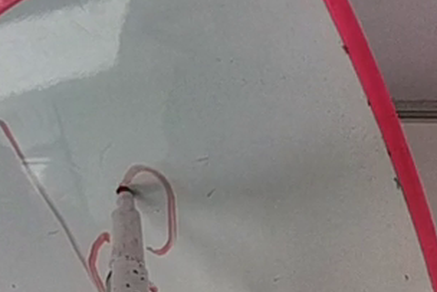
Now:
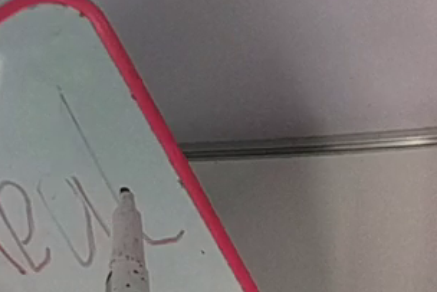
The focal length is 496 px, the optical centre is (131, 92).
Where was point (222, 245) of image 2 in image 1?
[431, 261]
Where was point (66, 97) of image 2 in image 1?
[239, 39]
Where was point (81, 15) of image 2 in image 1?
out of view
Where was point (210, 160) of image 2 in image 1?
hidden
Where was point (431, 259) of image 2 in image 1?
out of view
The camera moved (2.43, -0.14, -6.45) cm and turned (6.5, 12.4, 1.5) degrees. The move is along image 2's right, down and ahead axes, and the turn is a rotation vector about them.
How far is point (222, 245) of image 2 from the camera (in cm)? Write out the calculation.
In image 1: (431, 261)
Lens distortion: too large to triangulate
Depth ~ 19.5 cm
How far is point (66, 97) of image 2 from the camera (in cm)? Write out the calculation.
In image 1: (239, 39)
Lens distortion: small
Without the rotation = (239, 39) rotated by (-6.5, -12.4, -1.5) degrees = (129, 95)
Shift in x = 129 - 66 = 63 px
Pixels from centre = 129 - 131 = -2 px
Depth = (focal length * move right - pixels from centre * move ahead) / shift = (496 * 2.43 - (-2) * (-6.45)) / 63 = (1205.28 - 12.9) / 63 = 1192.38 / 63 = 18.9 cm
